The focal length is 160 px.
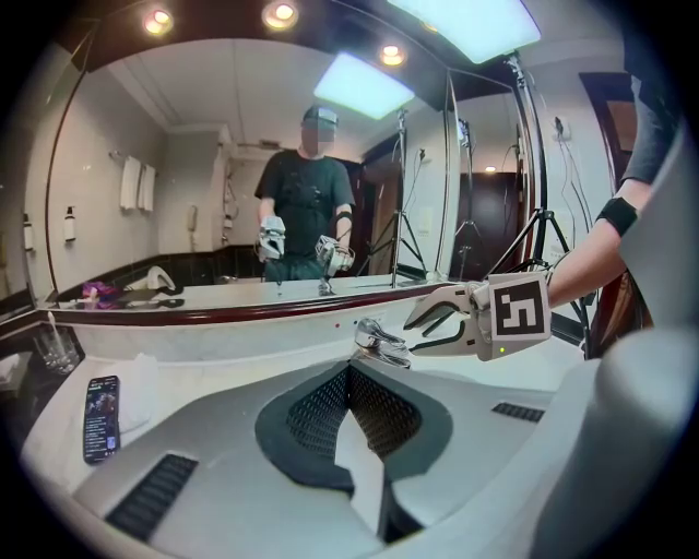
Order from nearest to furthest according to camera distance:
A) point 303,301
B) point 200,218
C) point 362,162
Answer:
point 303,301
point 200,218
point 362,162

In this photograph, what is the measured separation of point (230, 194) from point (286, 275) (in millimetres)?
1636

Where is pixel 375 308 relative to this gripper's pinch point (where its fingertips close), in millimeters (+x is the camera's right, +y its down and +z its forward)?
(71, 35, 343)

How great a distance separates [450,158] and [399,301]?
3.118 ft

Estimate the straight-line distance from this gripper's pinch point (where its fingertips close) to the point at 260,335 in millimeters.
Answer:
303

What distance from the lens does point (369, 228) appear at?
1.960m

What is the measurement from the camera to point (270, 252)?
60.6 centimetres

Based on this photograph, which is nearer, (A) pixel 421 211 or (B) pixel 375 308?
(B) pixel 375 308

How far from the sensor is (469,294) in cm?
19.0

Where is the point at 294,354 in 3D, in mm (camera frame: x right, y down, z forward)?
(-126, 185, 364)

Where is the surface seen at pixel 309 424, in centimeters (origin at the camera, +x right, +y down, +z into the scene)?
(-1.9, 7.6, 6.7)

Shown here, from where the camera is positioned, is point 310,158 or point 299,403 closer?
point 299,403

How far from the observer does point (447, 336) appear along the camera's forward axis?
18.31 inches

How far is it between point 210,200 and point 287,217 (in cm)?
110.7

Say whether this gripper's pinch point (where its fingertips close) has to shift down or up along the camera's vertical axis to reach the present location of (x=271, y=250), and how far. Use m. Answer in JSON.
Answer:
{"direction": "up", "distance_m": 0.157}

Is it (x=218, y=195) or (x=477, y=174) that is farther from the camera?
(x=218, y=195)

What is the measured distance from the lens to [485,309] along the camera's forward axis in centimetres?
15.9

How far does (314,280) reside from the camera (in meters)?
0.989

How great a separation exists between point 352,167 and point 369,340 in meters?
1.952

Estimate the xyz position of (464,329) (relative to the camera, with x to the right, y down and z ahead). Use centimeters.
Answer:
(15.7, 6.9, 18.7)

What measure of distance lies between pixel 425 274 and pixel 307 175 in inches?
35.53

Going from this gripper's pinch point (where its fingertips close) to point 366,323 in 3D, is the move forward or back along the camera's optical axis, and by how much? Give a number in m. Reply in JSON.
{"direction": "forward", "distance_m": 0.216}

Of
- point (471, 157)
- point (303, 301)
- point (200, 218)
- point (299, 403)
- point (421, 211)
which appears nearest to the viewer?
point (299, 403)

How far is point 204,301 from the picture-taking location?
579 mm

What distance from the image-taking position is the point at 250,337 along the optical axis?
31.7cm

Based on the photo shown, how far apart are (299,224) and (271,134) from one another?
153.8cm

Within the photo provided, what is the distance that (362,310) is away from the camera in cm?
43.3
